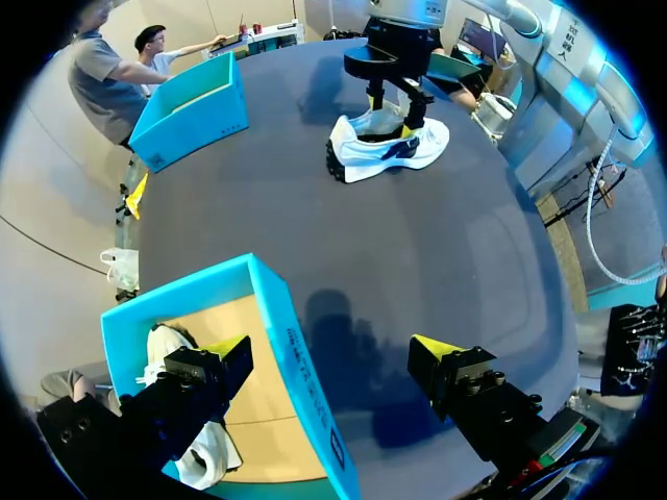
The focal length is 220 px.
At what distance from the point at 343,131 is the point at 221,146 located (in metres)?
0.33

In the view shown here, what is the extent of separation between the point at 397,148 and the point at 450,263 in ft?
0.74

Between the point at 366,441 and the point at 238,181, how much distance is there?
54.0 centimetres

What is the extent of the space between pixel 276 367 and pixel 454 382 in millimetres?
299

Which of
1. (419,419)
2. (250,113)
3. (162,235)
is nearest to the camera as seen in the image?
(419,419)

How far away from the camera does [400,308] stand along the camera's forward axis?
0.33 meters

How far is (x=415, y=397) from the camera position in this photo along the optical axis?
0.28 m

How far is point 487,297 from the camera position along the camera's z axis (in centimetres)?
32.9

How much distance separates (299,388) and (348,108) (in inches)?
23.30

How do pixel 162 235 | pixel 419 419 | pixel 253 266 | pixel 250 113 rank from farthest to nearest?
pixel 250 113 → pixel 162 235 → pixel 419 419 → pixel 253 266

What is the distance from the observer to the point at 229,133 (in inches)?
18.00

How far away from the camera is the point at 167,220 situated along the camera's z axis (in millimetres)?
390

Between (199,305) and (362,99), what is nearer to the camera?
(199,305)

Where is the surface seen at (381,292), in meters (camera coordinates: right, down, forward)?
(0.079, 0.059, 0.338)

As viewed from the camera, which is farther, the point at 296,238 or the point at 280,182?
the point at 280,182

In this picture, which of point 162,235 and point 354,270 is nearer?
point 354,270

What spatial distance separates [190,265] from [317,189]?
0.930 ft

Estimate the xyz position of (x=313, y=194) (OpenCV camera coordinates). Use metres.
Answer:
(-0.034, -0.111, 0.395)

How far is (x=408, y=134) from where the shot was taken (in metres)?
0.33

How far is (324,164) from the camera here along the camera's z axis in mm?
418

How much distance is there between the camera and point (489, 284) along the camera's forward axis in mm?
336

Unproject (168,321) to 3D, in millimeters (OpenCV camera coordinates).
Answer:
(-307, 125, 316)

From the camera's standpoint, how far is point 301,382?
203 mm
